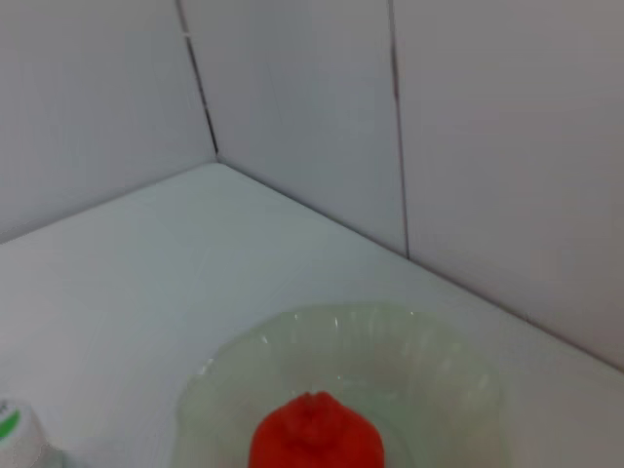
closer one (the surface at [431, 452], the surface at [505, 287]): The surface at [431, 452].
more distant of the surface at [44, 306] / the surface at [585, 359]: The surface at [44, 306].
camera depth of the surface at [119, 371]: 20.2 inches.
